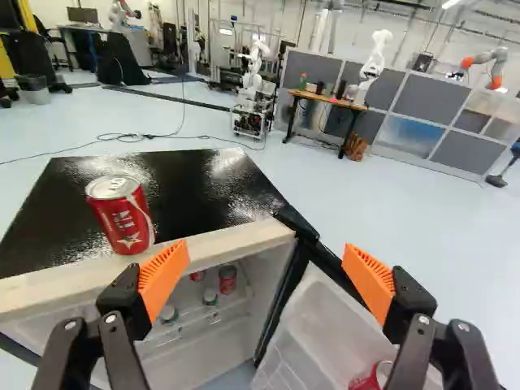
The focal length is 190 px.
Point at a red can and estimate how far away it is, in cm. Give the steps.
Pixel: (116, 198)
Edge pixels: (105, 176), (144, 249)
Span in pixels = sqrt((144 - 105)^2 + (249 - 176)^2) = 83 px
Actual span: about 13.0 cm
Distance = focal length * actual span / span in pixels = 190 * 13.0 / 83 = 29.8 cm
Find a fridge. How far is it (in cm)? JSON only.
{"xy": [230, 339], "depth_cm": 83.0}
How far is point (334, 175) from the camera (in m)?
2.45
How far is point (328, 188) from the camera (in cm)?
216.9
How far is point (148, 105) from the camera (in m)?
3.43
